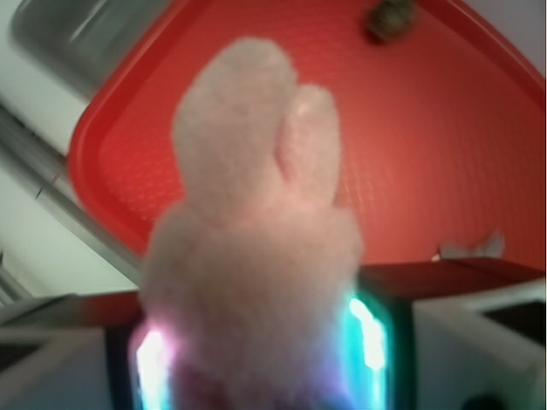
distance from camera to the spot at (x=11, y=107)? (in cm) Answer in a sentence.
The distance from the camera to the spot at (x=11, y=107) is 21.5 centimeters.
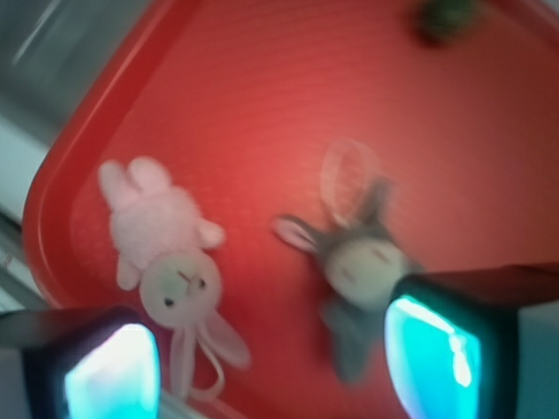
distance from camera to the spot at (x=20, y=170)? (in cm) Answer in a sentence.
The distance from the camera to the spot at (x=20, y=170) is 16.4 centimeters.
